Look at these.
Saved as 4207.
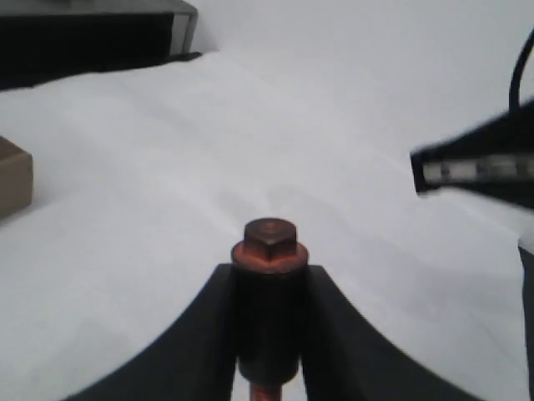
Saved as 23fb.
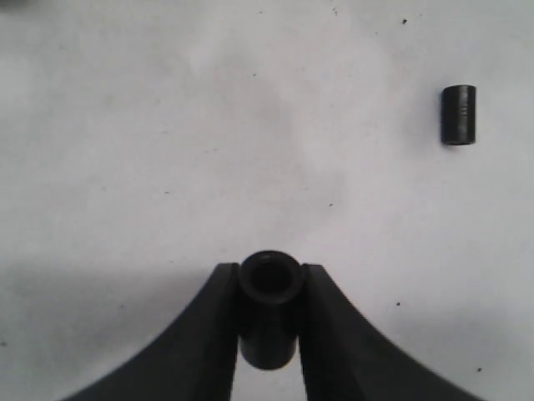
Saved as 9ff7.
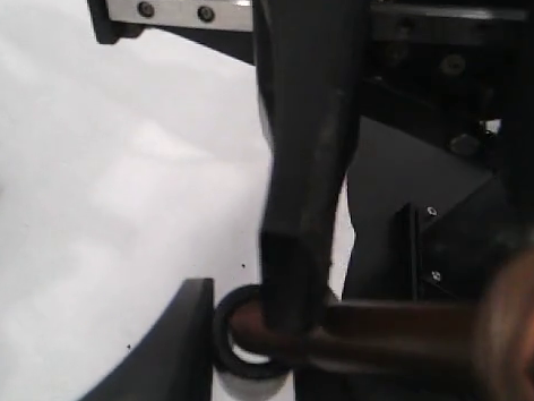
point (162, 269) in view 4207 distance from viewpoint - 35 cm.
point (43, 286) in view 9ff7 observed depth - 25 cm.
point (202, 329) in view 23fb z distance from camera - 8 cm.
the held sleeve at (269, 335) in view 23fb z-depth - 11 cm.
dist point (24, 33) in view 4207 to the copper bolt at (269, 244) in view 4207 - 51 cm.
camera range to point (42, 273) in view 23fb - 13 cm.
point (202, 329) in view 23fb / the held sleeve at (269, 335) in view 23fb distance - 3 cm.
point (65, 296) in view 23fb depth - 14 cm.
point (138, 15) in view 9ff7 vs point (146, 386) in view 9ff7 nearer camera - Point (146, 386) in view 9ff7.
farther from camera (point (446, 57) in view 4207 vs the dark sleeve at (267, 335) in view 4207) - Point (446, 57) in view 4207.
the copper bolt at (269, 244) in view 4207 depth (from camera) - 10 cm.
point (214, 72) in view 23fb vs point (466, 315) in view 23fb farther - Point (466, 315) in view 23fb.
